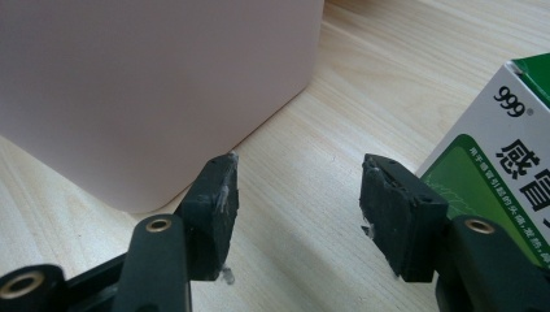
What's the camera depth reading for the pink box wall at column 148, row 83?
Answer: roughly 9.5 centimeters
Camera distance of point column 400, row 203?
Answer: roughly 7.4 centimeters
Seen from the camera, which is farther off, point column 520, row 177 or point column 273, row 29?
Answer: point column 273, row 29
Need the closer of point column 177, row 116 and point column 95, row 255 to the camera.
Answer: point column 177, row 116
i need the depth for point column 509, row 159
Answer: roughly 9.5 centimeters
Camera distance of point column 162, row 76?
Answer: roughly 9.7 centimeters
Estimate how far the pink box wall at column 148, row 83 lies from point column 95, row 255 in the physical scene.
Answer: roughly 9.5 centimeters
